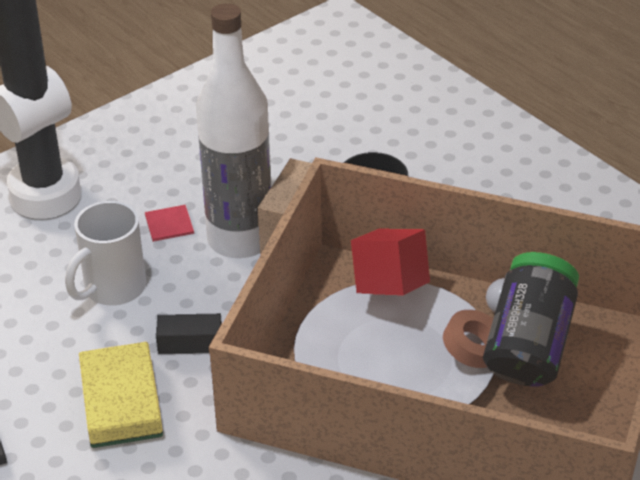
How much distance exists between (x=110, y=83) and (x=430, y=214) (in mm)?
2056

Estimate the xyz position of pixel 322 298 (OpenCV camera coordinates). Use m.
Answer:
(0.003, 0.063, 1.631)

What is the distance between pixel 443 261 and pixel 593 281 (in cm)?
16.5

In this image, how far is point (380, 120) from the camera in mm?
1870

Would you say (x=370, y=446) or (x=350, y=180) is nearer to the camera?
(x=370, y=446)

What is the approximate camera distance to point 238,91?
155.1 centimetres

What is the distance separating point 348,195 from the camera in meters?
1.634

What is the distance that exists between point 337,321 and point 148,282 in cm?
22.1

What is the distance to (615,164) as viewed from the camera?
3.298 meters

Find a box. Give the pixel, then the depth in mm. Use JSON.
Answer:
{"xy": [186, 332], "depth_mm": 1560}

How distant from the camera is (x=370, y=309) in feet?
5.268

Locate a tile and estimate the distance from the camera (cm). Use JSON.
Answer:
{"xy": [169, 223], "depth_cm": 172.4}

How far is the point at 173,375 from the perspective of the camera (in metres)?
1.554

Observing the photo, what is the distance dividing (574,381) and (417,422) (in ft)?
0.749

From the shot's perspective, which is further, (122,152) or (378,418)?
(122,152)

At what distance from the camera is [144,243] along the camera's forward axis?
1706mm

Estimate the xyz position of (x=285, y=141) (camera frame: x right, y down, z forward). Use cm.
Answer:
(-4.2, -12.0, 184.1)

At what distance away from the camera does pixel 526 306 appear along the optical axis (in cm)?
146.8

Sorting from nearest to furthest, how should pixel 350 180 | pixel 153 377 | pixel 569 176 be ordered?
pixel 153 377, pixel 350 180, pixel 569 176
